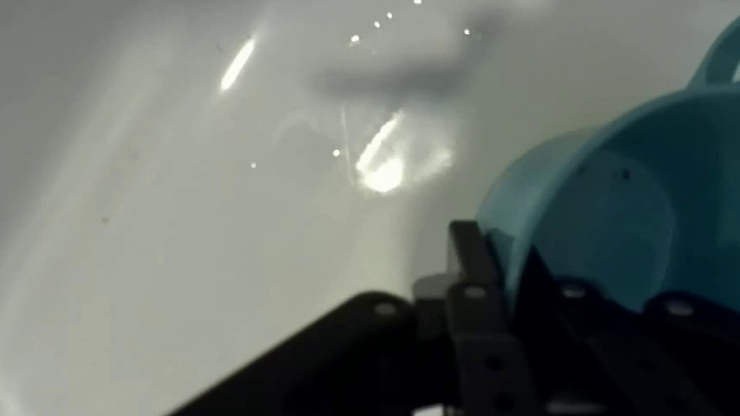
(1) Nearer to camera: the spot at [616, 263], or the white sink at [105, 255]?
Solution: the spot at [616, 263]
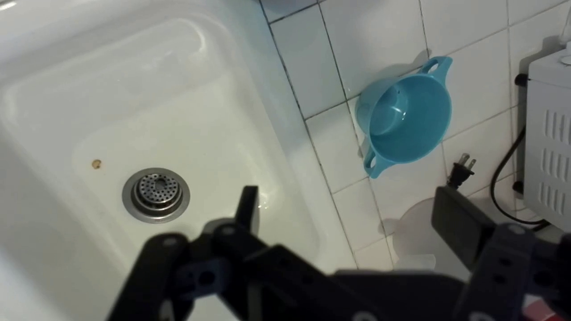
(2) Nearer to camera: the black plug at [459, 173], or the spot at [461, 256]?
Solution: the spot at [461, 256]
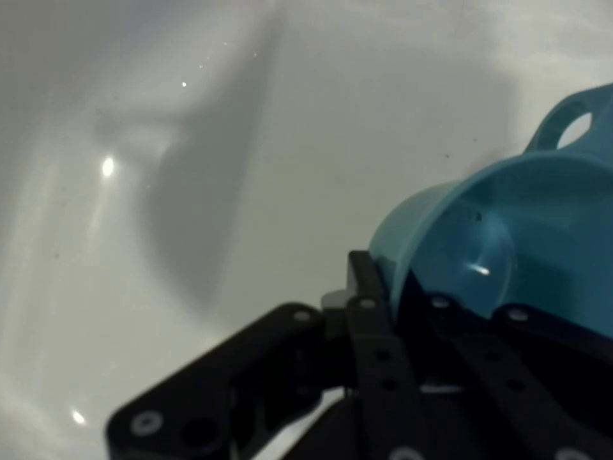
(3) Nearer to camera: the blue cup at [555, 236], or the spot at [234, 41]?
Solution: the blue cup at [555, 236]
